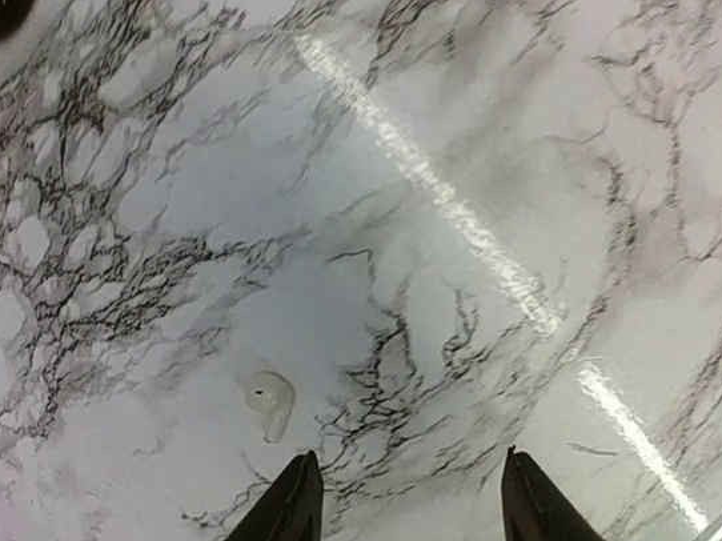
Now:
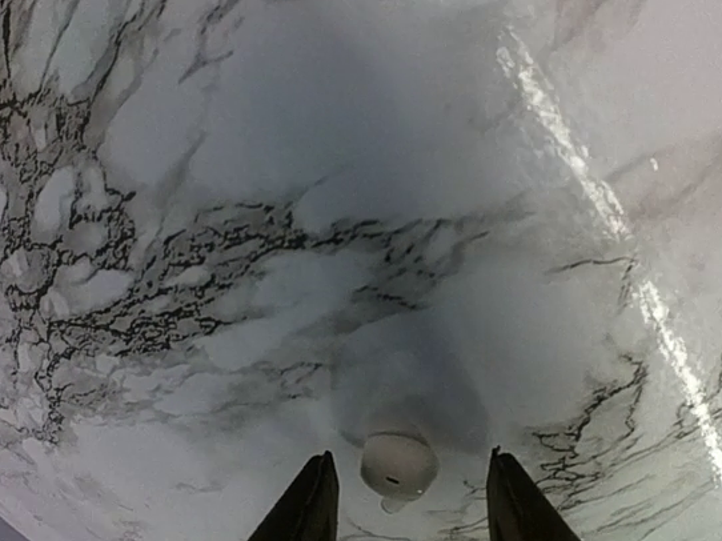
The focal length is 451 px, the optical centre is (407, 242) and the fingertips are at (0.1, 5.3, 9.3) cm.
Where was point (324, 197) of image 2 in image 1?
[220, 232]
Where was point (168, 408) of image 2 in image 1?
[134, 377]
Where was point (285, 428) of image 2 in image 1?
[204, 379]
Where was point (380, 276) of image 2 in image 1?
[246, 271]
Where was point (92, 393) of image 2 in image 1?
[84, 376]
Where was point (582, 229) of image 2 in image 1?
[338, 237]
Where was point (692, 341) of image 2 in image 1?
[429, 300]
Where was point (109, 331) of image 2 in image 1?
[105, 323]
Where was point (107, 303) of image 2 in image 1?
[106, 303]
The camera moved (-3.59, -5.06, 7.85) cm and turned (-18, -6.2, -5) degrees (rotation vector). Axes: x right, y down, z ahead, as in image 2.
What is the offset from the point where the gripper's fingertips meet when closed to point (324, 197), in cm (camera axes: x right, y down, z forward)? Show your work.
Match in image 1: (220, 232)
Lens distortion: small
With the camera's turn undone = (220, 232) rotated by (18, 6.2, 5) degrees = (273, 73)
Disparity in y = 73 − 197 = -124 px
Pixels from centre = 73 − 242 = -169 px
Depth = (focal length × move down − pixels from centre × move ahead) / disparity = (451 × (-5.06) − (-169) × 7.85) / (-124) = (-2282.06 − (-1326.65)) / (-124) = -955.41 / (-124) = 7.7 cm
Right of the camera = (x − centre x) × depth / focal length = (324 − 407) × 7.7 / 451 = -1.4 cm
Down from the camera = (y − centre y) × depth / focal length = (197 − 242) × 7.7 / 451 = -0.8 cm
Offset = (right, down, depth) − fingertips = (-1.4, -0.8, 7.7) − (0.1, 5.3, 9.3) = (-1.5, -6.1, -1.6) cm
Would the fingertips close on that exact spot? no
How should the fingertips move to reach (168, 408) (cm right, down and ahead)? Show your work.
Match in image 1: (134, 377)
Lens distortion: significant, but it mostly cancels in the depth
With the camera's turn undone = (134, 377) rotated by (18, 6.2, 5) degrees = (201, 208)
Disparity in y = 208 − 408 = -200 px
Pixels from centre = 208 − 242 = -34 px
Depth = (focal length × move down − pixels from centre × move ahead) / disparity = (451 × (-5.06) − (-34) × 7.85) / (-200) = (-2282.06 − (-266.9)) / (-200) = -2015.16 / (-200) = 10.1 cm
Right of the camera ≈ -6.3 cm
Down from the camera ≈ 4.3 cm
Offset = (right, down, depth) − fingertips = (-6.3, 4.3, 10.1) − (0.1, 5.3, 9.3) = (-6.4, -1.0, 0.8) cm
Would the fingertips close on that exact spot? no
